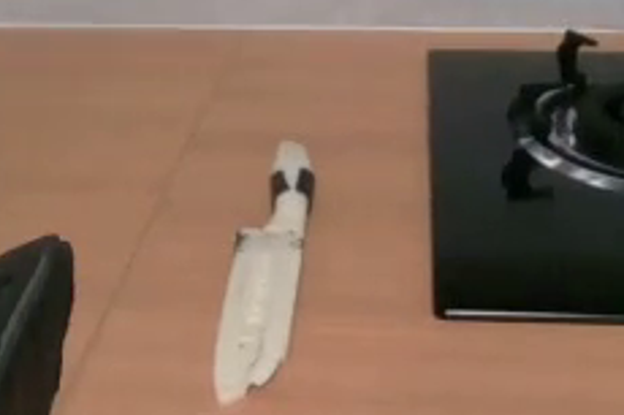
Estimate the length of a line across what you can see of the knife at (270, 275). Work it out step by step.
True span ≈ 3.7 cm
Edge pixels: (232, 269), (296, 280)
Span in pixels = √((296 − 232)² + (280 − 269)²) = 65 px
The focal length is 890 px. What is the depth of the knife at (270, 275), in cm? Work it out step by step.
Distance from the camera = focal length × true span ÷ span in pixels = 890 × 3.7 ÷ 65 = 50.7 cm
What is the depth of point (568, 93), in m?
0.70
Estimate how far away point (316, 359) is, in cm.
46.1
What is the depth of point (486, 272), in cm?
51.9
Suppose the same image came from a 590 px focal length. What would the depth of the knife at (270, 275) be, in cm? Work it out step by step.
Distance from the camera = focal length × true span ÷ span in pixels = 590 × 3.7 ÷ 65 = 33.6 cm
